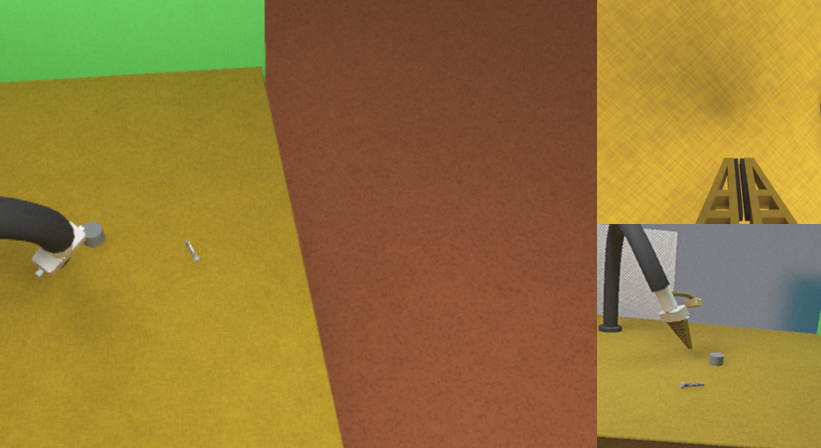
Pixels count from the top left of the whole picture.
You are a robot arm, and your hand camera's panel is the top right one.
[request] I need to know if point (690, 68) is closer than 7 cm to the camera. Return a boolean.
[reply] false
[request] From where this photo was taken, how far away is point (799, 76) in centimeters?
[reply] 16.2 cm
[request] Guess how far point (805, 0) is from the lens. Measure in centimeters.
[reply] 15.8 cm
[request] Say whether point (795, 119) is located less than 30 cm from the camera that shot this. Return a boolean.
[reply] true
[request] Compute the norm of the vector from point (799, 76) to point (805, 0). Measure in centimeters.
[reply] 4.8 cm
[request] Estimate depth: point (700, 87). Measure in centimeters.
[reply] 15.0 cm
